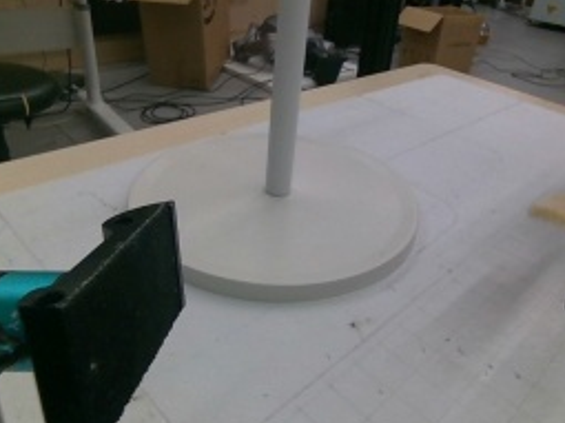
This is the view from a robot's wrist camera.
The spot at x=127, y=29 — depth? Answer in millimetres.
2556
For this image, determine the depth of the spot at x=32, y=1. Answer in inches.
74.4
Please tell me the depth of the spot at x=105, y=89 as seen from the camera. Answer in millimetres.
2286
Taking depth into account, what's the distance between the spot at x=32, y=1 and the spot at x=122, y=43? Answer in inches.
27.1
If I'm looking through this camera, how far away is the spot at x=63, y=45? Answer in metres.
1.846
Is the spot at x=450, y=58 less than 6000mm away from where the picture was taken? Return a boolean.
true
